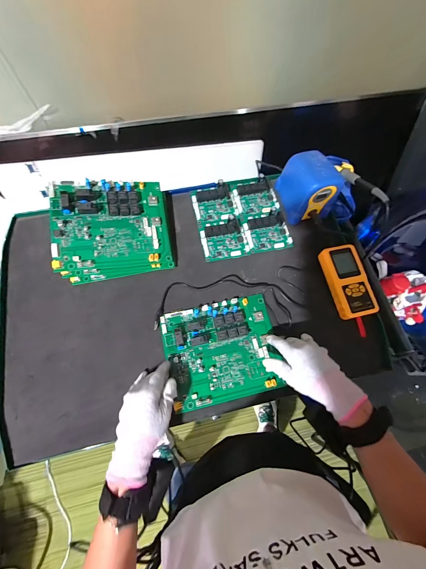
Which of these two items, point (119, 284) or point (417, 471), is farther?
point (119, 284)

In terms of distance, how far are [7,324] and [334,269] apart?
0.62m

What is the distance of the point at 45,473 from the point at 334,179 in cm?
149.1

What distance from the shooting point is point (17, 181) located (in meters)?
0.78

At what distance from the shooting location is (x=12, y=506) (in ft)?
3.43

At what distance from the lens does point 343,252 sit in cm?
52.9

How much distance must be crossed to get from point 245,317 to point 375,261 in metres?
0.59

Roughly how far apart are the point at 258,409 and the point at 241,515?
94.9 centimetres

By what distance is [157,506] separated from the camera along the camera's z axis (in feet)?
1.09

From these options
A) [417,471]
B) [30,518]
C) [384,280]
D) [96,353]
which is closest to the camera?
[417,471]

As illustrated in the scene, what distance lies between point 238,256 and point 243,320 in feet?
0.44

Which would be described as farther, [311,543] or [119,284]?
[119,284]

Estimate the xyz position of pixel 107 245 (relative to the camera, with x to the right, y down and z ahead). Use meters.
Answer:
(-0.192, -0.070, 0.470)

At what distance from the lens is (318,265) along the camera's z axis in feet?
1.75

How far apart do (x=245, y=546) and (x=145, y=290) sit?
38.4 cm

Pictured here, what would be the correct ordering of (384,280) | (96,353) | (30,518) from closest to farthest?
(96,353), (384,280), (30,518)

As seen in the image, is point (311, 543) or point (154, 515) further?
point (154, 515)

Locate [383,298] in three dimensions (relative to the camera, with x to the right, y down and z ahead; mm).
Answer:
(364, 30, 557)

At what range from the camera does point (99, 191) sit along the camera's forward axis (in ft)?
1.60

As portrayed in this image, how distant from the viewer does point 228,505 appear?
29.2 cm

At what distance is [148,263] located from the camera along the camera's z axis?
19.63 inches

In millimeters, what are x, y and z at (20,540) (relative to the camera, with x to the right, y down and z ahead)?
(-755, 999, 984)

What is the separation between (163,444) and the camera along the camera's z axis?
104.9cm
